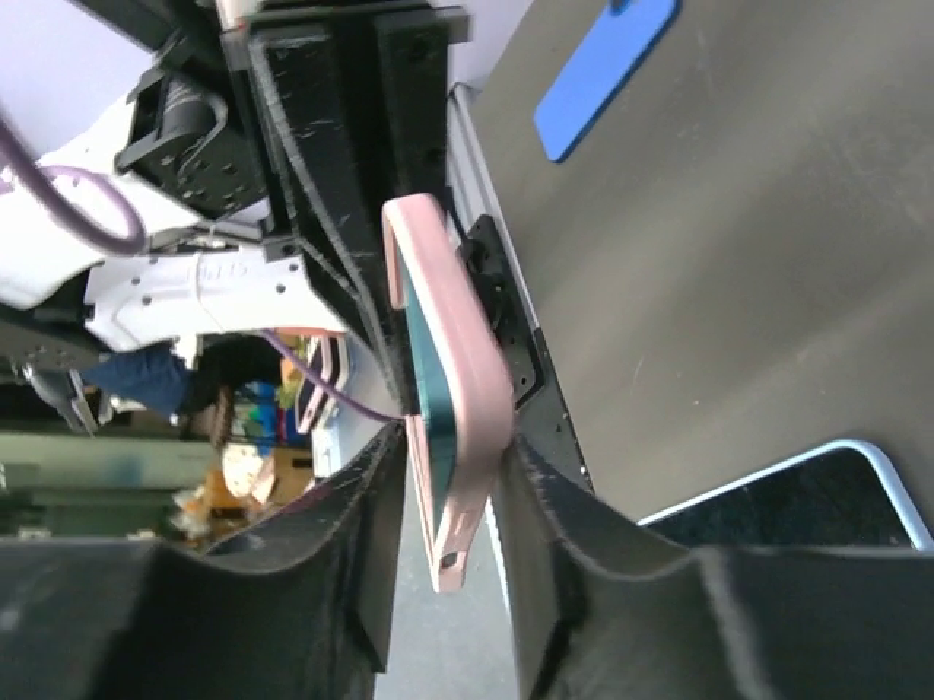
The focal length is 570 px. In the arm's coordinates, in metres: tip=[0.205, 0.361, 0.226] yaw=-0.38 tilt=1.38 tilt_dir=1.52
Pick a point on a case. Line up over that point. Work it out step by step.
Case: at (461, 336)
Spot straight below the gripper: (840, 477)
Gap right in the picture: about 0.034 m, ignoring height (the point only appears left of the landing spot because of the viewpoint)
Gap up in the picture: about 0.012 m
Picture right, in the arm's axes = (cos(yaw), sin(yaw)) = (cos(-0.38), sin(-0.38)) = (0.929, -0.371)
Picture up, in the arm's axes = (-sin(yaw), cos(yaw)) = (0.371, 0.929)
Move = gap right * picture right + gap up * picture up = 0.034 * (0.929, -0.371) + 0.012 * (0.371, 0.929) = (0.036, -0.001) m
Goal = tip + move = (0.205, 0.361) + (0.036, -0.001) = (0.241, 0.360) m
Distance to move = sqrt(0.036^2 + (-0.001)^2) = 0.036 m
Lined up before the move (within 0.02 m)? 0.036 >= 0.02, so no
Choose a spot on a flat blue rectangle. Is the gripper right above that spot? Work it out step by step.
Flat blue rectangle: at (606, 73)
Spot straight below the gripper: (840, 477)
Gap right in the picture: about -0.105 m
Gap up in the picture: about 0.311 m
Picture right, in the arm's axes = (cos(yaw), sin(yaw)) = (cos(-0.38), sin(-0.38)) = (0.929, -0.371)
Picture up, in the arm's axes = (-sin(yaw), cos(yaw)) = (0.371, 0.929)
Move = gap right * picture right + gap up * picture up = -0.105 * (0.929, -0.371) + 0.311 * (0.371, 0.929) = (0.018, 0.328) m
Goal = tip + move = (0.205, 0.361) + (0.018, 0.328) = (0.223, 0.689) m
Distance to move = sqrt(0.018^2 + 0.328^2) = 0.328 m
Lined up (within 0.02 m)? 0.328 >= 0.02, so no
